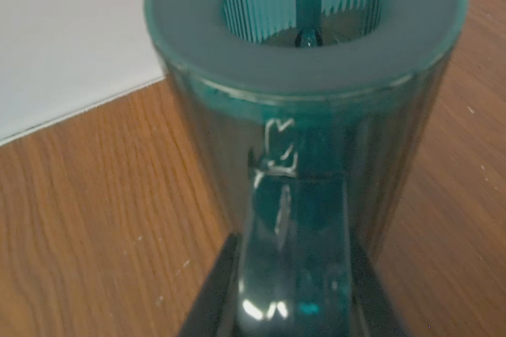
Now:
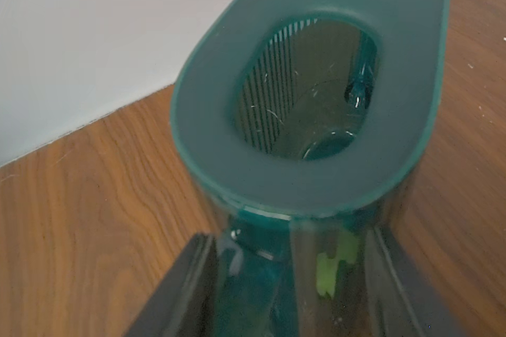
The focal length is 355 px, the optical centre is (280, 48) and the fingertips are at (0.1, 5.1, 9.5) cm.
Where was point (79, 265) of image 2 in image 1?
out of view
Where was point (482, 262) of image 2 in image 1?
out of view
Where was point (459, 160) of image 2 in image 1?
[458, 242]
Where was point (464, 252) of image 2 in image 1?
out of view
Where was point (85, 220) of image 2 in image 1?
out of view
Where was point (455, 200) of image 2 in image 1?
[452, 304]
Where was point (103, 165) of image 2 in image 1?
out of view
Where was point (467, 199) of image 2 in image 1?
[468, 304]
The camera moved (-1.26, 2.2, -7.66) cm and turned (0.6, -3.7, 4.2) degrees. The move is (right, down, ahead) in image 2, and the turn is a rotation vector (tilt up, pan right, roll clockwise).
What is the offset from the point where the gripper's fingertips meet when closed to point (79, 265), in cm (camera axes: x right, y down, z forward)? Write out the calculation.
Match in image 1: out of view, so can't triangulate
Estimated depth ≈ 24.4 cm
Right of the camera ≈ -14.0 cm
Down from the camera ≈ 13.9 cm
Offset = (right, down, depth) - fingertips = (-14.0, 13.9, 24.4) - (0.1, 5.1, 9.5) = (-14.1, 8.8, 14.9) cm
Between the fingers? no
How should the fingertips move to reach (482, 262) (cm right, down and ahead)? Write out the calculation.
Match in image 1: out of view, so can't triangulate
Estimated depth ≈ 23.6 cm
Right of the camera ≈ 13.3 cm
Down from the camera ≈ 13.3 cm
Offset = (right, down, depth) - fingertips = (13.3, 13.3, 23.6) - (0.1, 5.1, 9.5) = (13.2, 8.2, 14.1) cm
Between the fingers? no
